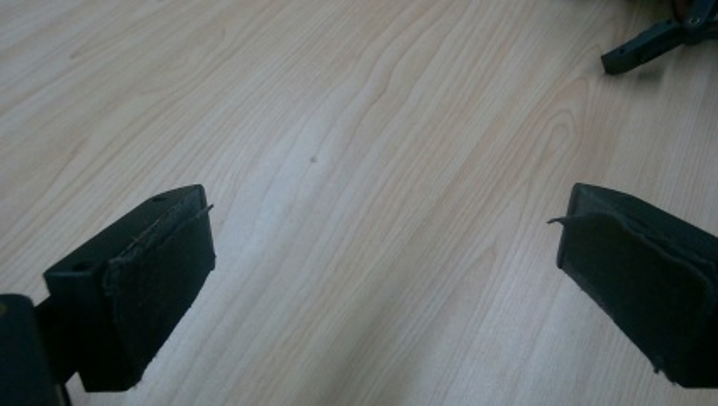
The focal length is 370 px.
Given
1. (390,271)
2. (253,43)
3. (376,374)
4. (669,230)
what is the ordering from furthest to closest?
1. (253,43)
2. (390,271)
3. (376,374)
4. (669,230)

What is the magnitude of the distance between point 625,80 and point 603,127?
5.4 cm

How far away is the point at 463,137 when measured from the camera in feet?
0.758

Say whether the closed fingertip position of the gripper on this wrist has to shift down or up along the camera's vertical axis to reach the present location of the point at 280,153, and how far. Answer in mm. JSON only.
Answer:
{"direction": "up", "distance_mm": 36}

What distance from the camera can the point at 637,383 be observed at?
171 millimetres

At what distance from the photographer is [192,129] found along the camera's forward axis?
0.738 feet

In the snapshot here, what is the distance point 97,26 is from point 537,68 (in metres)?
0.319

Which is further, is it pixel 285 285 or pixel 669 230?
pixel 285 285

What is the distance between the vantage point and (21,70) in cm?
24.0

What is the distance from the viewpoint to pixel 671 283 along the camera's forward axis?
0.061m

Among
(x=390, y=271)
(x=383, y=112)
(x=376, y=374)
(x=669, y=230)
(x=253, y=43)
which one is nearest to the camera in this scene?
(x=669, y=230)

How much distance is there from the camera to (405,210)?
20.7cm

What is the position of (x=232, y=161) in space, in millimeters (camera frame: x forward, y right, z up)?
(216, -73, 24)

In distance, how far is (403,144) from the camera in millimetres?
227

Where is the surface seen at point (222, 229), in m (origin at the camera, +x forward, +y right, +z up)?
(0.197, -0.072, -0.015)

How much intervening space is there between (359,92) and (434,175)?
0.077 meters

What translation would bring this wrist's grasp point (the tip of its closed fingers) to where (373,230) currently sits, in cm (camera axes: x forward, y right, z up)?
(8.8, -0.2, -0.9)

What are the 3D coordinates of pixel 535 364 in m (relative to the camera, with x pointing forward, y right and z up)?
(0.173, 0.085, -0.077)

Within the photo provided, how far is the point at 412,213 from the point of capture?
0.206 metres

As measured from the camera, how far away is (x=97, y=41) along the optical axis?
0.255 meters

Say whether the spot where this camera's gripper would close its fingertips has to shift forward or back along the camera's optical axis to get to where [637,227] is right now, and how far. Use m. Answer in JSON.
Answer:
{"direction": "back", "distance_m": 0.044}

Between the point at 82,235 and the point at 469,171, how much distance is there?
217 mm

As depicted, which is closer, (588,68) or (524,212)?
(524,212)

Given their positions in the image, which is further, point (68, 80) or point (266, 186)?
point (68, 80)

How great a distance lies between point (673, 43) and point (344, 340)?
273 millimetres

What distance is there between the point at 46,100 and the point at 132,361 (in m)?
0.248

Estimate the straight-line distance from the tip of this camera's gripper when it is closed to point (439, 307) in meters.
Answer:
0.090
